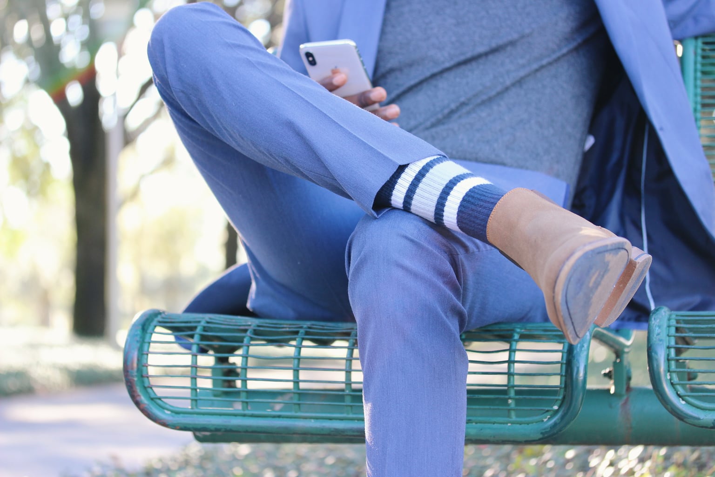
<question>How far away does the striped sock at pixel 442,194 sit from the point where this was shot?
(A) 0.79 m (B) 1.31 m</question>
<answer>B</answer>
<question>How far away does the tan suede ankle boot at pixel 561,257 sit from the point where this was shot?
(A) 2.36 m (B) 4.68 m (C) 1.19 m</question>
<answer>C</answer>
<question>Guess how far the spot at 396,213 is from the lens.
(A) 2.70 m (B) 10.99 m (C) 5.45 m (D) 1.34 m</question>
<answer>D</answer>
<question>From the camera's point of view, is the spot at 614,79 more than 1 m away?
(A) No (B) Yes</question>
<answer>B</answer>
